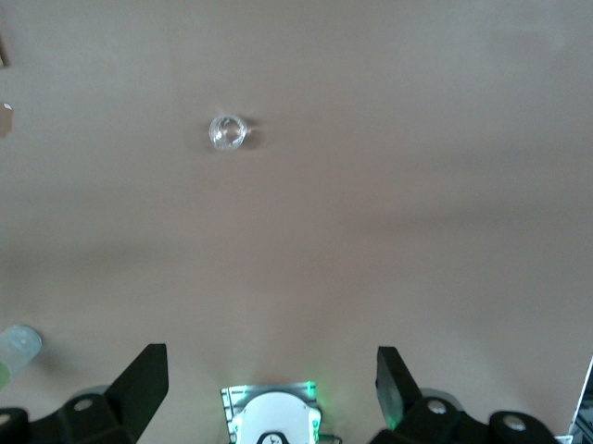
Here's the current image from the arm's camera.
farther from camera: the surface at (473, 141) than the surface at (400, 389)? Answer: yep
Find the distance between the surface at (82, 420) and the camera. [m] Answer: Somewhere near 0.099 m.
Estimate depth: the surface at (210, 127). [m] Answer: Roughly 0.551 m.
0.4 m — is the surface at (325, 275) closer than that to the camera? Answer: nope
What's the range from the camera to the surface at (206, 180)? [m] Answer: The depth is 0.584 m.
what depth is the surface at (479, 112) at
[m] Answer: Close to 0.554 m.
